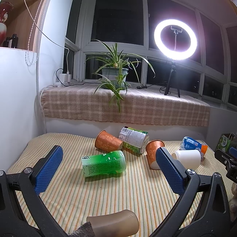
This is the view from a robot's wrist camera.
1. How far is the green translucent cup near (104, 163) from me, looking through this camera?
26.9 centimetres
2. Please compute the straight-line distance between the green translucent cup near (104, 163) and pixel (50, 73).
56.5 centimetres
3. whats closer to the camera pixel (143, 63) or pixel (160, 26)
Pixel (160, 26)
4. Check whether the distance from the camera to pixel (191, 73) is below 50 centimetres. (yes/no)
No
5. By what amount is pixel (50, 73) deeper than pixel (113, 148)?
15.0 centimetres
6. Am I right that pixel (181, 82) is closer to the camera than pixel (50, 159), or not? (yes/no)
No
